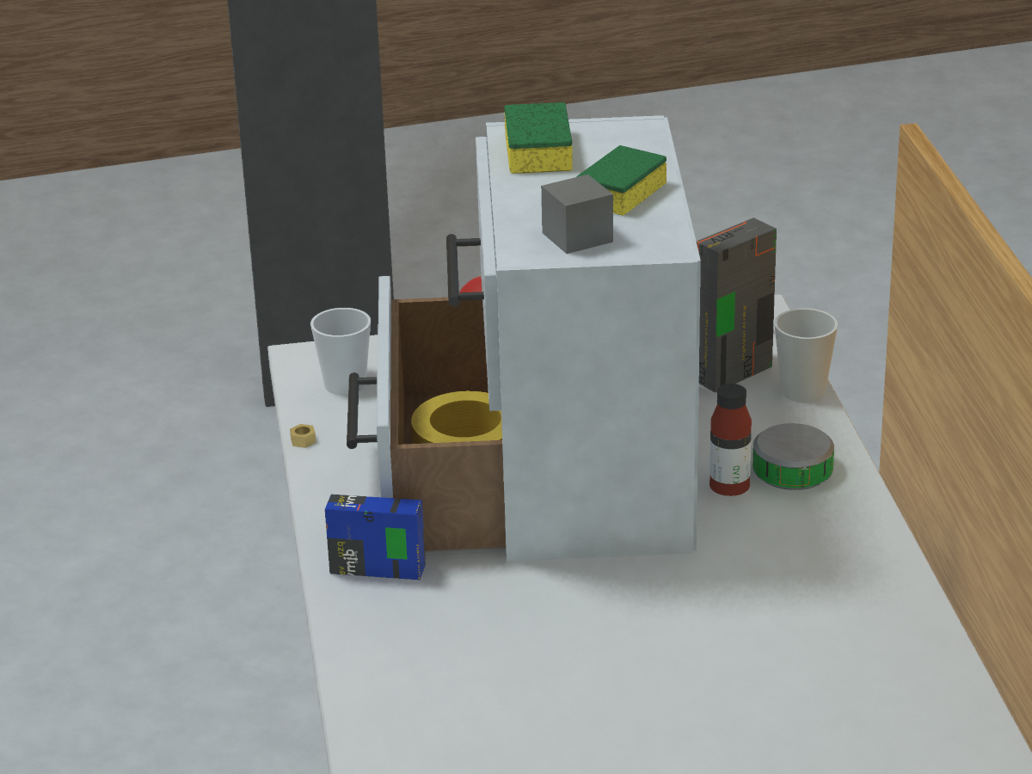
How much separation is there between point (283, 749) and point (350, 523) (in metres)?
1.240

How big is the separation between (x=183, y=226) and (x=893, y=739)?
3.117 metres

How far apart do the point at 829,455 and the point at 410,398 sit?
0.478 meters

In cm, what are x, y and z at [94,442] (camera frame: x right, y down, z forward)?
(-75.3, 9.9, 429.0)

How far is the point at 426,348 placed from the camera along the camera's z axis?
2.653 meters

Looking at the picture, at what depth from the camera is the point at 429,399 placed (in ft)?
8.470

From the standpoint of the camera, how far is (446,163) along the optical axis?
17.254 feet

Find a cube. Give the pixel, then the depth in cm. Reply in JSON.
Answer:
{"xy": [577, 213], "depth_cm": 226.2}

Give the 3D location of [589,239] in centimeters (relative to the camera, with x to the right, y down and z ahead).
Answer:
(7.0, -14.0, 228.2)

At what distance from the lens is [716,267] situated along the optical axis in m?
2.613

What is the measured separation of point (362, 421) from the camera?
2.659 metres

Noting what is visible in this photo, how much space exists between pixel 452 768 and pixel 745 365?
0.743m

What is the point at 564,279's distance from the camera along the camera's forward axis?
2259 mm

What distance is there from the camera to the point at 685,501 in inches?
94.11

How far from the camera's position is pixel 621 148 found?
2.406 meters

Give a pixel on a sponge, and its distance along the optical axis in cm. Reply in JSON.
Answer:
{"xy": [538, 138], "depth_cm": 242.5}

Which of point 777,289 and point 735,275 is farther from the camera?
point 777,289

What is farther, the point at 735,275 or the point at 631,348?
the point at 735,275

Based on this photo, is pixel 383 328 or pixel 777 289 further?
pixel 777 289
